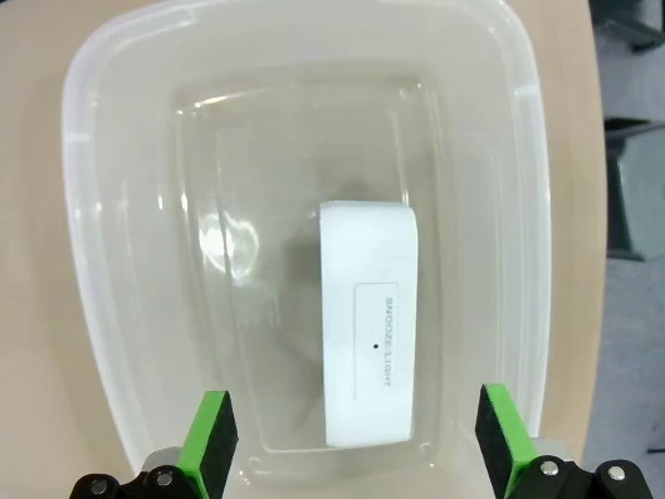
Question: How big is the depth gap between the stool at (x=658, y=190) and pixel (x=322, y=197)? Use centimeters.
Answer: Along the optical axis, the stool at (x=658, y=190) lies beyond pixel (x=322, y=197) by 49.6 centimetres.

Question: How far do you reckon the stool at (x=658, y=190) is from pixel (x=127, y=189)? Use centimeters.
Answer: A string stretched from the stool at (x=658, y=190) to pixel (x=127, y=189) would measure 96.7 centimetres.

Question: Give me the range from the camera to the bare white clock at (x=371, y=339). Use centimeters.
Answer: The distance from the camera to the bare white clock at (x=371, y=339) is 22.8 centimetres.

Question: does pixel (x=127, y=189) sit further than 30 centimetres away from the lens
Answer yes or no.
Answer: no

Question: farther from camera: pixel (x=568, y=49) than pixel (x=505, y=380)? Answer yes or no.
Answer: yes

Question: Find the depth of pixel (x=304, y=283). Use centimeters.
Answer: Pixel (x=304, y=283) has a depth from the camera of 29.8 centimetres.

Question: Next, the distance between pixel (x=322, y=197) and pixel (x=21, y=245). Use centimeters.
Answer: The direct distance between pixel (x=322, y=197) and pixel (x=21, y=245) works out to 22.8 centimetres.

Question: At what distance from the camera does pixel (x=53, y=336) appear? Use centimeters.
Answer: Pixel (x=53, y=336) sits 30.4 centimetres from the camera.

